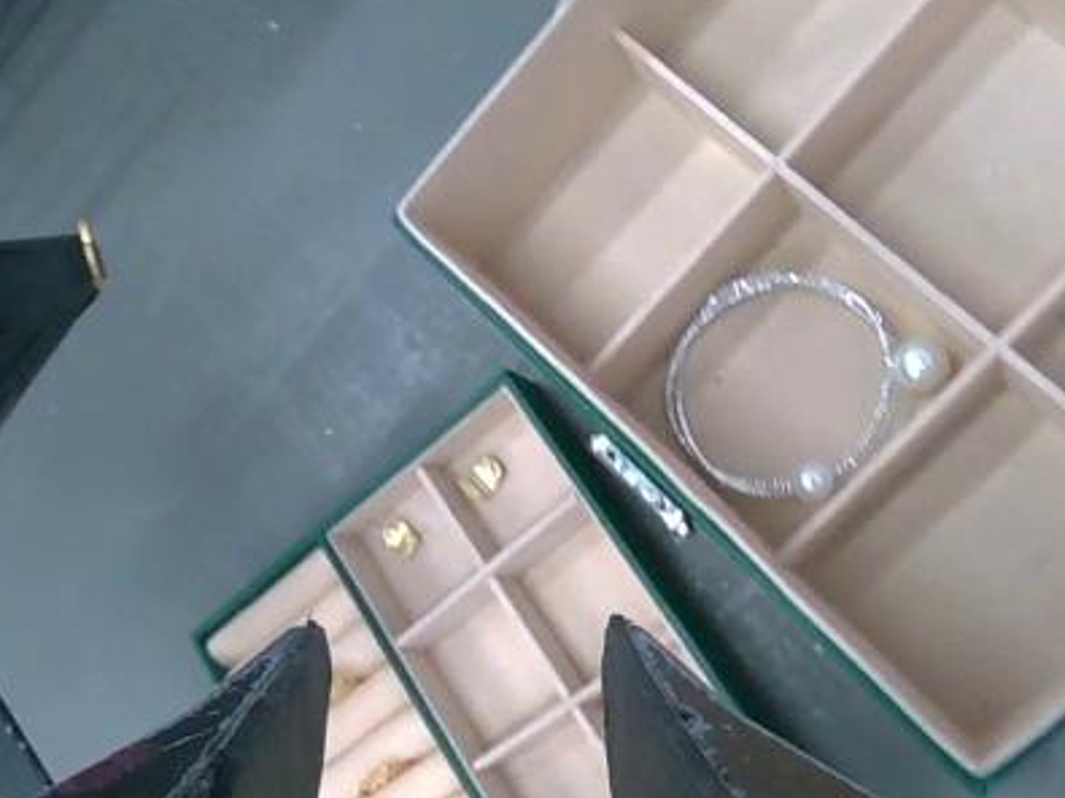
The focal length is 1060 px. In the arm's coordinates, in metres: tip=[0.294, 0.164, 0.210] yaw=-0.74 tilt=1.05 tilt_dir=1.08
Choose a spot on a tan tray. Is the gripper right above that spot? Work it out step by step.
Tan tray: at (942, 93)
Where the gripper would land: (718, 647)
Offset right in the picture ≈ 0.072 m
Offset up in the picture ≈ 0.164 m
Picture right, in the arm's axes = (cos(yaw), sin(yaw)) = (cos(-0.74), sin(-0.74)) = (0.738, -0.674)
Picture up, in the arm's axes = (-sin(yaw), cos(yaw)) = (0.674, 0.738)
Move = offset right × picture right + offset up × picture up = 0.072 × (0.738, -0.674) + 0.164 × (0.674, 0.738) = (0.164, 0.073) m
Target = tip + move = (0.294, 0.164) + (0.164, 0.073) = (0.458, 0.237) m
Distance to move = √(0.164² + 0.073²) = 0.180 m
Lined up (within 0.02 m)? 0.180 ≥ 0.02, so no
